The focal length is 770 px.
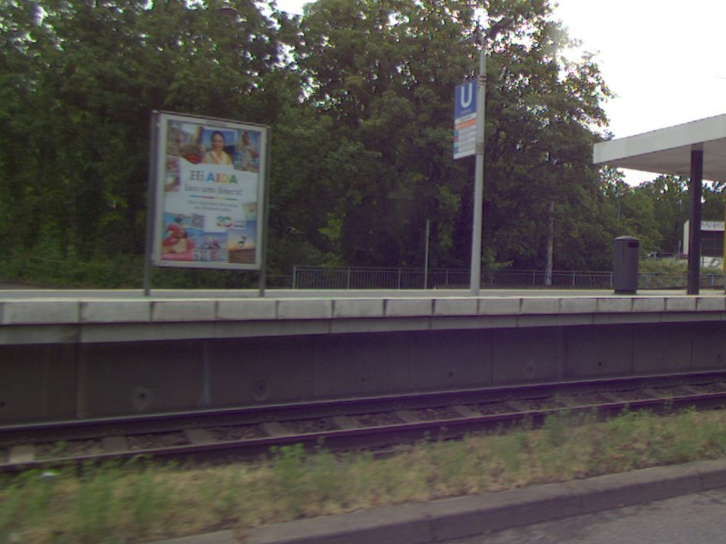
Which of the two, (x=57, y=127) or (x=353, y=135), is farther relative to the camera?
(x=57, y=127)

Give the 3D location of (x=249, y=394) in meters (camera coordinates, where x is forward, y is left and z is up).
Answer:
(9.01, 1.20, -1.31)

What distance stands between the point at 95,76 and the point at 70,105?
184 inches

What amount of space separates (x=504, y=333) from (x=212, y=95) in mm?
23711

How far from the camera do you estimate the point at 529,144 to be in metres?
35.4

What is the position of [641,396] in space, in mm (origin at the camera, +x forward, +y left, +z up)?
(8741, -3290, -1441)

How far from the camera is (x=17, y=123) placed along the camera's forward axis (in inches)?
1472

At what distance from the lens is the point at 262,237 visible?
11.1 m

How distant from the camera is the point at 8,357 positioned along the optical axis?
8.24 meters

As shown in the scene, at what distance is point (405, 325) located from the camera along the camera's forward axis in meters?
8.97

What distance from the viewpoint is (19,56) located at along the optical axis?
38.3m

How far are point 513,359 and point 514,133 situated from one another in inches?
825

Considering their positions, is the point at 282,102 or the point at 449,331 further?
the point at 282,102

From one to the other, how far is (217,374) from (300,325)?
1.10 meters

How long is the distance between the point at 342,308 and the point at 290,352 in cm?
95

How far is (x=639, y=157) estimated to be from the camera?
607 inches

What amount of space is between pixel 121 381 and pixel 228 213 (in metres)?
2.90

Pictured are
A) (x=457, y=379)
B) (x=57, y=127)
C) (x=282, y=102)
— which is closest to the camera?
(x=457, y=379)

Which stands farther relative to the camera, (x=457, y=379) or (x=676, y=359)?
(x=676, y=359)

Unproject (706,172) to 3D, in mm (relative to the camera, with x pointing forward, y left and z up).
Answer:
(16651, -7880, 2219)

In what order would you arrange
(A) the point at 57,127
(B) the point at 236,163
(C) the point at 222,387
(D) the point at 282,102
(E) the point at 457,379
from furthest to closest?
(A) the point at 57,127
(D) the point at 282,102
(B) the point at 236,163
(E) the point at 457,379
(C) the point at 222,387

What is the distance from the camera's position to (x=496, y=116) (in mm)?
32457

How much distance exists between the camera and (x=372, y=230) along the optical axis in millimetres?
38916
